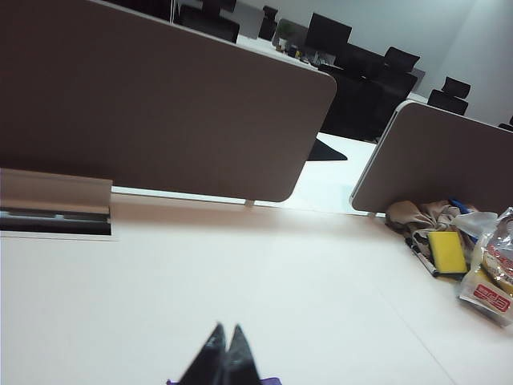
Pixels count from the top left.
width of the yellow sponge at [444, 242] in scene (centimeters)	7
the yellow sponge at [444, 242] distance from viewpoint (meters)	0.91
